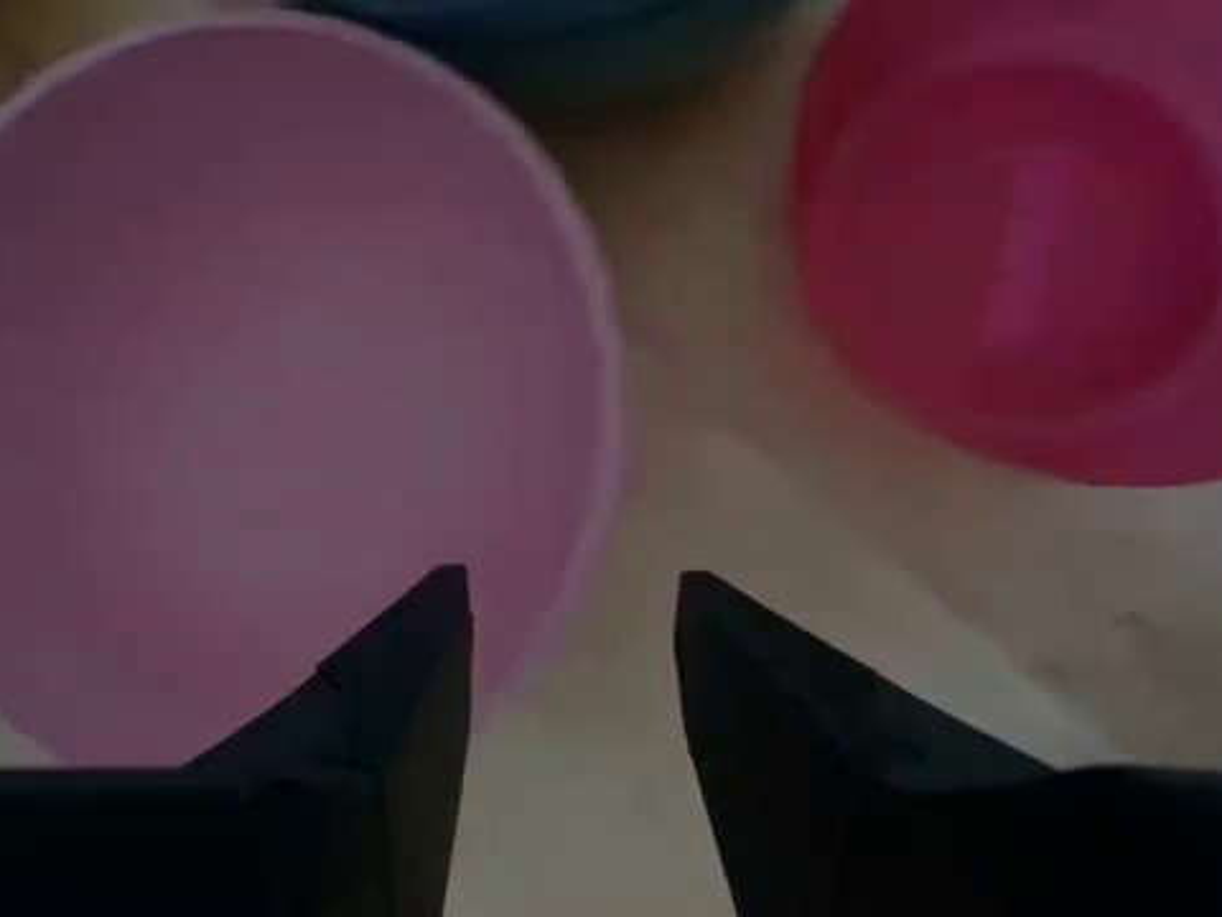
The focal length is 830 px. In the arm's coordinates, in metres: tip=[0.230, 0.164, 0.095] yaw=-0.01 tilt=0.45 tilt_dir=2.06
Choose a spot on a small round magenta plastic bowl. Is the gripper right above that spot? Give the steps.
Small round magenta plastic bowl: at (255, 347)
Spot straight below the gripper: (624, 551)
Offset right in the image ≈ -0.093 m
Offset up in the image ≈ 0.052 m
Image right, in the arm's axes = (cos(yaw), sin(yaw)) = (cos(-0.01), sin(-0.01)) = (1.000, -0.010)
Image up, in the arm's axes = (-sin(yaw), cos(yaw)) = (0.010, 1.000)
Move = offset right * image right + offset up * image up = -0.093 * (1.000, -0.010) + 0.052 * (0.010, 1.000) = (-0.092, 0.053) m
Goal = tip + move = (0.230, 0.164) + (-0.092, 0.053) = (0.138, 0.217) m
Length of the move = sqrt((-0.092)^2 + 0.053^2) = 0.106 m
Lined up (within 0.02 m)? 0.106 >= 0.02, so no
